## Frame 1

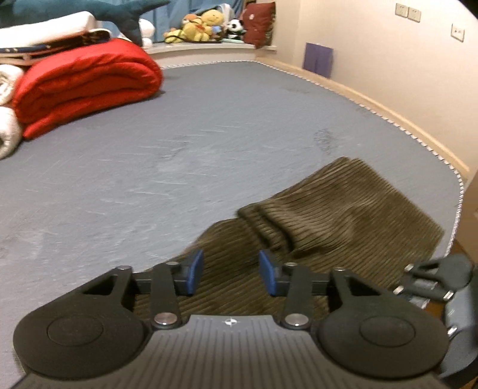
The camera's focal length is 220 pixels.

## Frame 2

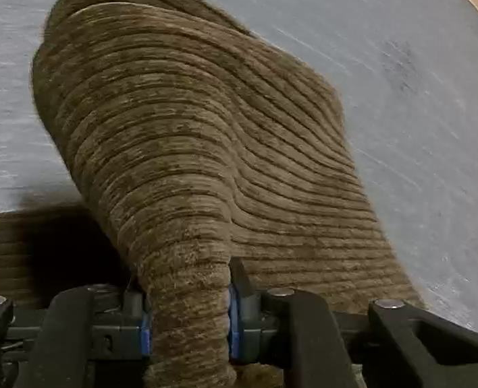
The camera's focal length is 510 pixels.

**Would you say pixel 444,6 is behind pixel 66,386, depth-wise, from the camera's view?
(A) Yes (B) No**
(A)

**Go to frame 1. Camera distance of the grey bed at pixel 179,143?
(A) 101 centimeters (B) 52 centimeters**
(B)

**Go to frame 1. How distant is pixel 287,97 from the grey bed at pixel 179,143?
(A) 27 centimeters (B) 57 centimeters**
(B)

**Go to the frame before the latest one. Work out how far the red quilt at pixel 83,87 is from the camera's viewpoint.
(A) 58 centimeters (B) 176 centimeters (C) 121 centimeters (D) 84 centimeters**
(A)

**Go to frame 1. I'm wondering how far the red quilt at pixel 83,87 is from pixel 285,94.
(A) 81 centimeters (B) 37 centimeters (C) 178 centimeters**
(A)

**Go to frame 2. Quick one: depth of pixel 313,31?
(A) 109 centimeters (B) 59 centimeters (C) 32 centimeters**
(B)

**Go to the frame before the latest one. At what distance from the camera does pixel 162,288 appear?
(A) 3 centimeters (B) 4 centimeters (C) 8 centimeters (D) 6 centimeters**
(C)

